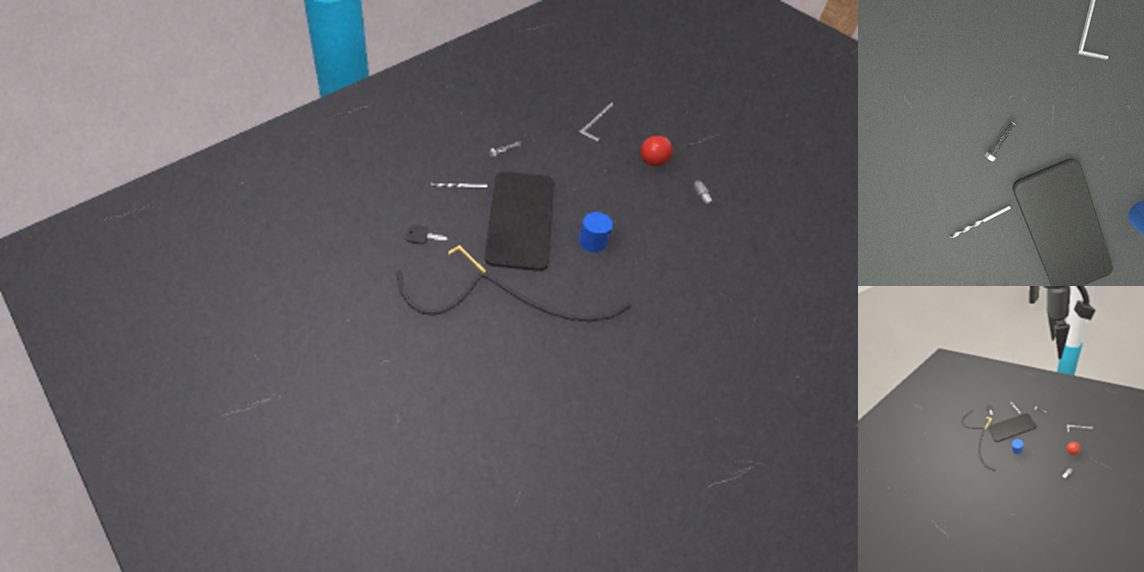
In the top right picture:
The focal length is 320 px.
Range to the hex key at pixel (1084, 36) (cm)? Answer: approximately 28.1cm
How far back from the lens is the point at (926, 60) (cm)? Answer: approximately 26.9cm
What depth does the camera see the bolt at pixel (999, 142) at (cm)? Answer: approximately 29.2cm
